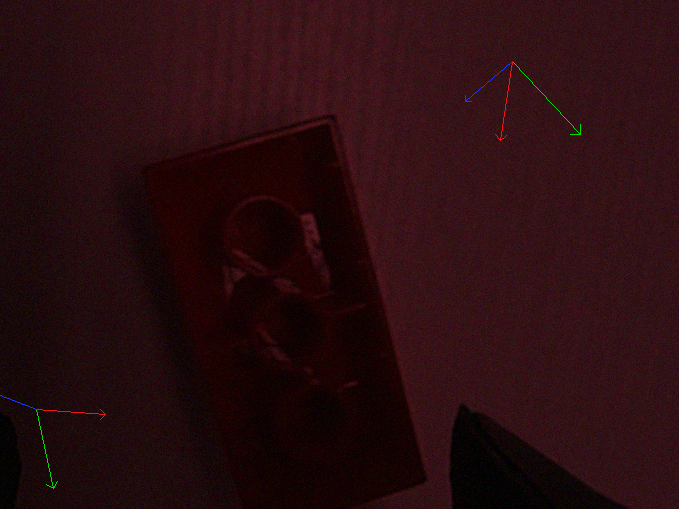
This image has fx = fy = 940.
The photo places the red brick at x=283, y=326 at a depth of 0.15 m.
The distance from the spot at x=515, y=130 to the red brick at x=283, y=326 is 0.06 m.
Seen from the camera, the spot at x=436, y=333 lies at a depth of 0.18 m.
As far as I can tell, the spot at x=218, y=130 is 0.17 m from the camera.
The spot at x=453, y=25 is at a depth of 0.17 m.
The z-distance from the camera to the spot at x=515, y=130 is 0.18 m.
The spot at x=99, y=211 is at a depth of 0.16 m.
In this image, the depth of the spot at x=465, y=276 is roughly 0.18 m.
